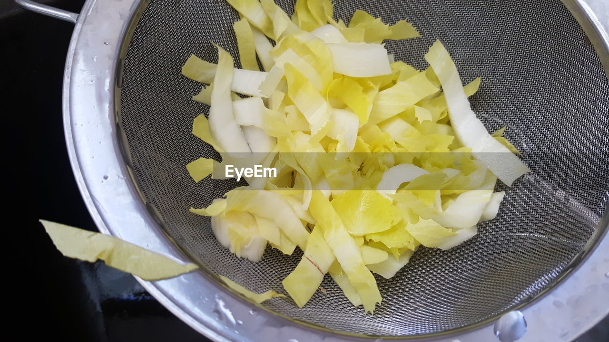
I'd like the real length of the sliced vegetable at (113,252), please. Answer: approximately 6.3 centimetres
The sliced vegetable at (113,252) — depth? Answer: approximately 22.1 centimetres
